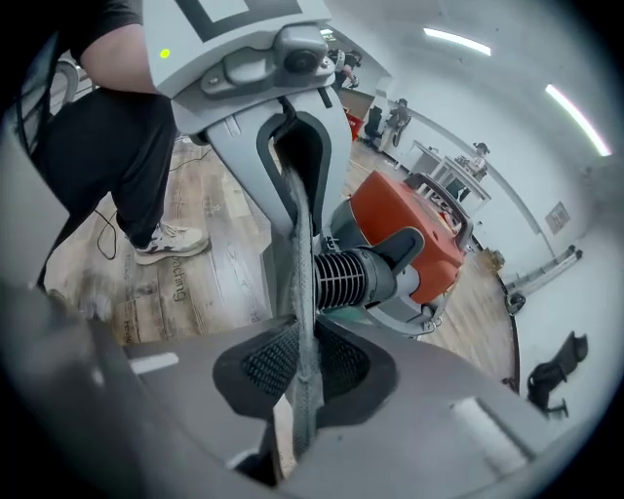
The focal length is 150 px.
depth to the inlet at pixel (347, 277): 0.121 m
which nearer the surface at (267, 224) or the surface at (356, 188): the surface at (267, 224)
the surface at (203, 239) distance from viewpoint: 0.445 m
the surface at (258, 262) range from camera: 0.528 m
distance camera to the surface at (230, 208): 0.633 m
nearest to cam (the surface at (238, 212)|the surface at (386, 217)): the surface at (386, 217)
